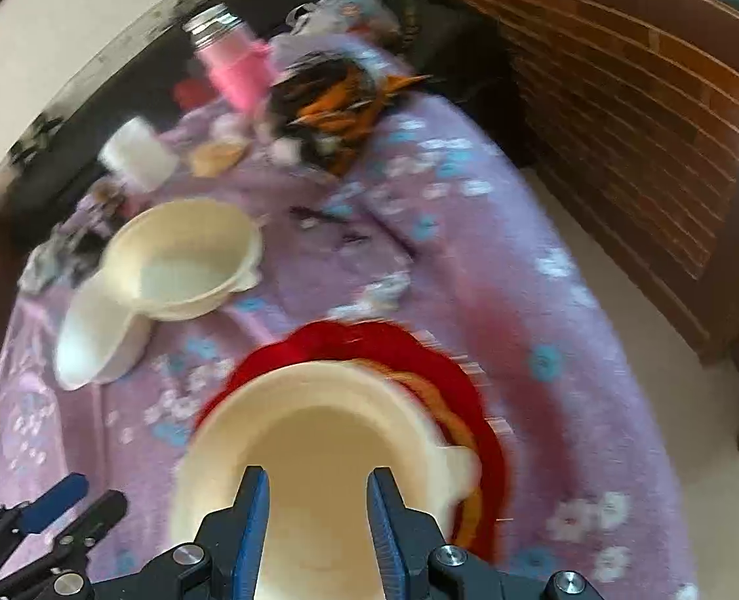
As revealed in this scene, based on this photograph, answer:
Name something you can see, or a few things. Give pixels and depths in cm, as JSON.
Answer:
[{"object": "cream bowl", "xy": [320, 510], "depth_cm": 19.2}, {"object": "red plate", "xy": [478, 418], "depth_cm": 19.5}]

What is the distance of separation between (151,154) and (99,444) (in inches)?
16.98

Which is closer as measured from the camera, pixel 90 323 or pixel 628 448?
pixel 628 448

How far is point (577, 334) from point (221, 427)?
21.6cm

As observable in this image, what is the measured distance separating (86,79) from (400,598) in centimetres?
199.3

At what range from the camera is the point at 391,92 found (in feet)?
1.310

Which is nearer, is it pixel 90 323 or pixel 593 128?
pixel 90 323

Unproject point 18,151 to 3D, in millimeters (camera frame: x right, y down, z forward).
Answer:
(-1526, -790, 1228)

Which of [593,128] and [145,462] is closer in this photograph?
[145,462]

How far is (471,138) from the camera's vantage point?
36.3 centimetres

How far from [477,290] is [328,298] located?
0.119 metres

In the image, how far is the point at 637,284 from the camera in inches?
37.63

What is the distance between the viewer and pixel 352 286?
12.53 inches

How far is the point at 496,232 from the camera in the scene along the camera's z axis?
0.279m

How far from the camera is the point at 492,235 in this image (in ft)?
0.916

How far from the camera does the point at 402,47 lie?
1.042 metres

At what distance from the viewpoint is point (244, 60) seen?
1.443 feet

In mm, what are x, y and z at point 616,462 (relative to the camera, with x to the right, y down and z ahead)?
(141, 81, 180)
